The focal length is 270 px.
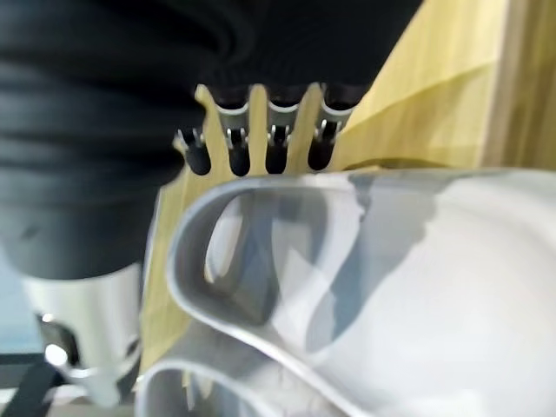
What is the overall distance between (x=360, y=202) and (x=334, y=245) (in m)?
0.028

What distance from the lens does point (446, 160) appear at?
171 millimetres

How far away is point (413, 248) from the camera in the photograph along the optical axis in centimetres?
12.8

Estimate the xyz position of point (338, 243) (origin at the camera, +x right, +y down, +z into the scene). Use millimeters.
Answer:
(40, 12, 149)

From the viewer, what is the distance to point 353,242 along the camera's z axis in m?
0.143

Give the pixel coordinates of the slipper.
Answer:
(391, 287)

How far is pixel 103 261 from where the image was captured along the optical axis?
0.065 m

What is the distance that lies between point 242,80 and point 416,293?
0.117m

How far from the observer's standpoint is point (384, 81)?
20.5cm

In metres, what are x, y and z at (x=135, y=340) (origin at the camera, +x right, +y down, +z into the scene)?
(-0.039, 0.036, 0.084)

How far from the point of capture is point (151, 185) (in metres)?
0.061

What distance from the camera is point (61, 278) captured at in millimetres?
63

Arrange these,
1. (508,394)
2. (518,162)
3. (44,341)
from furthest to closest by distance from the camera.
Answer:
(518,162) → (508,394) → (44,341)

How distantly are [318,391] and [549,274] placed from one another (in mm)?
107

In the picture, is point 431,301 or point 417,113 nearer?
point 431,301

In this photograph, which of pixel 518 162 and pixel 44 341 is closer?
pixel 44 341

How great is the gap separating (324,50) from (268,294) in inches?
5.13

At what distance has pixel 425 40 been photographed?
189mm
